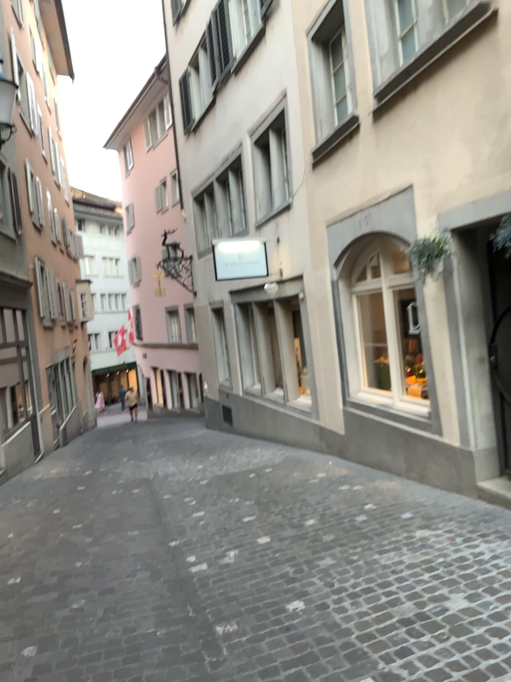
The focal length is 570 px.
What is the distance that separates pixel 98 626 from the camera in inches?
129

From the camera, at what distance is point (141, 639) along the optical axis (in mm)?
3070

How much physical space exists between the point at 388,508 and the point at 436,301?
5.65ft

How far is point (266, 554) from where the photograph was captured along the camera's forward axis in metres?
4.07

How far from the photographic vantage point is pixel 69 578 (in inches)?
158

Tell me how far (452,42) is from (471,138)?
72 cm

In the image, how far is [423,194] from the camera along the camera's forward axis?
466 cm

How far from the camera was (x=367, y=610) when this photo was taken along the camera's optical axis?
3.01 m

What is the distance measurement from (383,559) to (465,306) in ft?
6.82

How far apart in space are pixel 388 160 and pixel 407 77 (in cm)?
65

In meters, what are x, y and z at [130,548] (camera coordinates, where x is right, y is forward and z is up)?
(-0.99, 4.50, -1.65)

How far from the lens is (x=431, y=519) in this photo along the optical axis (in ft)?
13.7

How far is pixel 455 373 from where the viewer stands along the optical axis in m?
4.58

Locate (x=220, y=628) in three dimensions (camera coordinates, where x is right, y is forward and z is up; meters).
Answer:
(-0.19, 3.08, -1.56)

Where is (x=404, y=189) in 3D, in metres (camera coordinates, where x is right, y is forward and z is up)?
(1.25, 4.85, 1.27)

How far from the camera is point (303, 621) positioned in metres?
3.01
